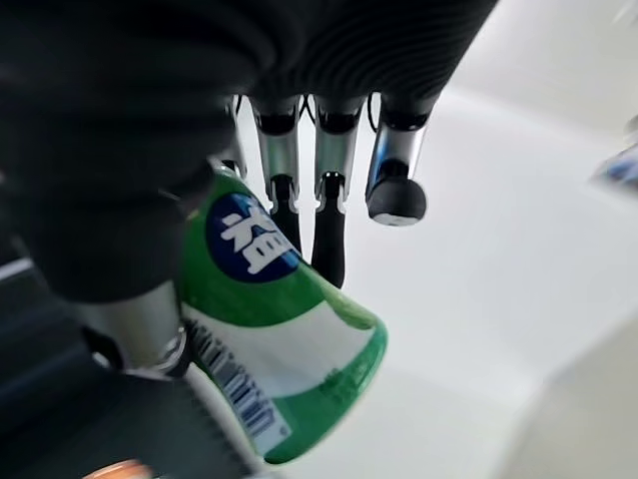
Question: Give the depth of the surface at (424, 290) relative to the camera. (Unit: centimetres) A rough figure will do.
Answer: approximately 83cm

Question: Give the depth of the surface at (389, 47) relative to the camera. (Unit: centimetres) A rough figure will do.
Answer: approximately 7cm

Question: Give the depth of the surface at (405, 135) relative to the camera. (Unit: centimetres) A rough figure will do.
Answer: approximately 11cm

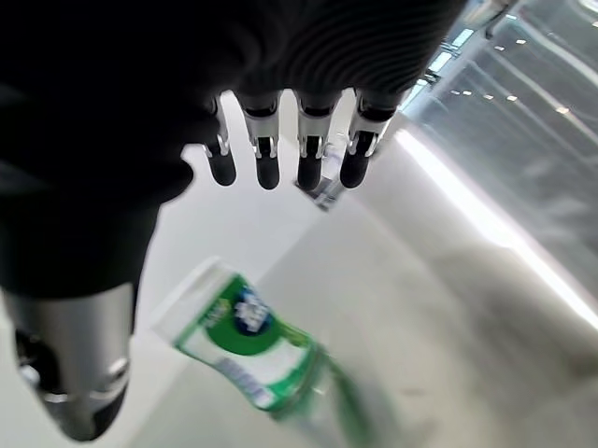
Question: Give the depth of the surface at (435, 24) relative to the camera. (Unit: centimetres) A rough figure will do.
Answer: approximately 7cm

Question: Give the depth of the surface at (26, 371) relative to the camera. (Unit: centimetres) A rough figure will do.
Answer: approximately 7cm

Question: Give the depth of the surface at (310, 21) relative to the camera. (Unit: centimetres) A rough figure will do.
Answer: approximately 6cm

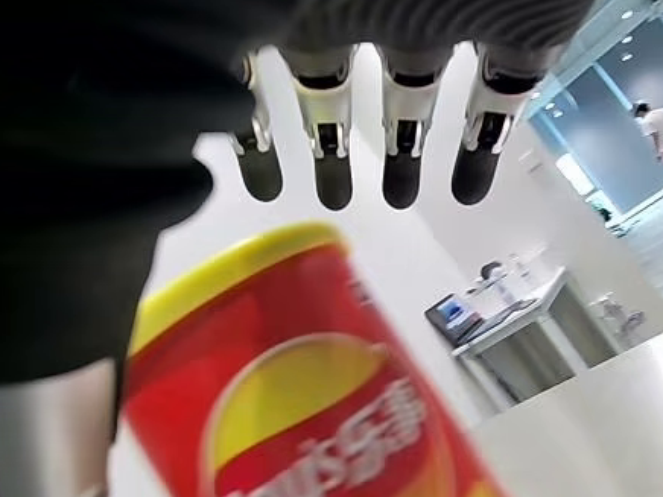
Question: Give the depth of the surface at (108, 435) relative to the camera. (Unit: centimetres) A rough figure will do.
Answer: approximately 7cm

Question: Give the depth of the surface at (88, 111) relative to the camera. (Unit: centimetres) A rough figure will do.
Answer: approximately 5cm

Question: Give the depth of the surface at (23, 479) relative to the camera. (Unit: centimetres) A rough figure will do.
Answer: approximately 6cm

